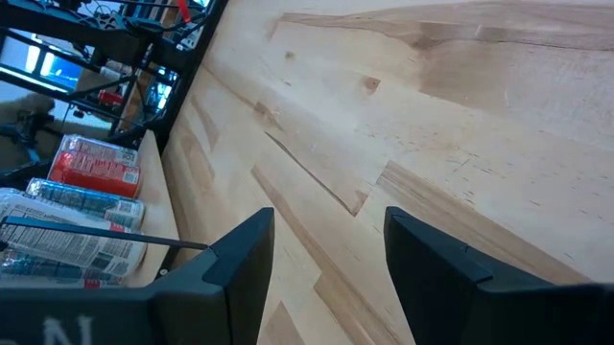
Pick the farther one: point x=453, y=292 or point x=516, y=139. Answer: Point x=516, y=139.
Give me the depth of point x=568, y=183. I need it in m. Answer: 0.126 metres.
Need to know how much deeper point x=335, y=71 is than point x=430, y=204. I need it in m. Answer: 0.099 metres.
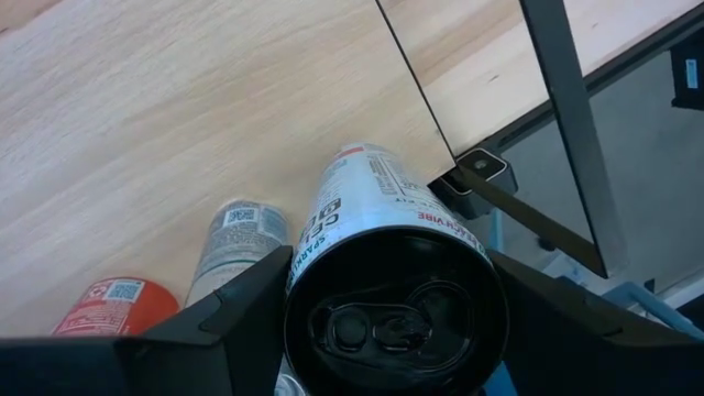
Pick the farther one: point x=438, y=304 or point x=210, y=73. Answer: Point x=210, y=73.
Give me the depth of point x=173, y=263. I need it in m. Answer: 0.234 metres.
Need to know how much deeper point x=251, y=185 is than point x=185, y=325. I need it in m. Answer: 0.167 metres.
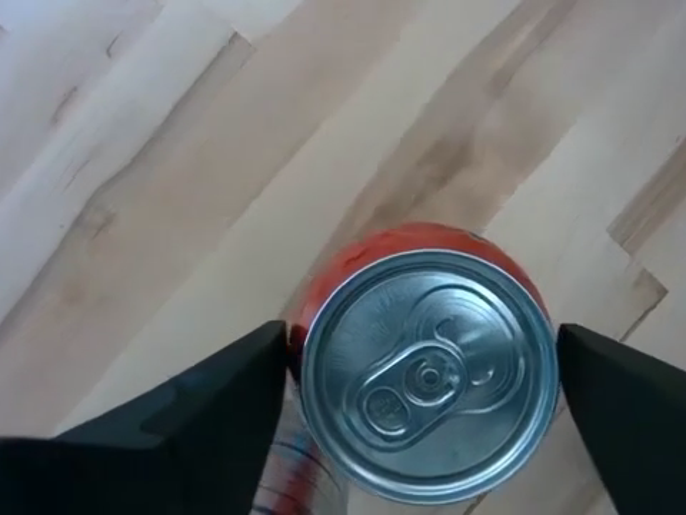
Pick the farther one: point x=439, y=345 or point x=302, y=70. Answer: Point x=302, y=70.
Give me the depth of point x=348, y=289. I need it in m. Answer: 0.093 metres.
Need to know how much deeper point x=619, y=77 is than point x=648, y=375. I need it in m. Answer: 0.124 metres.
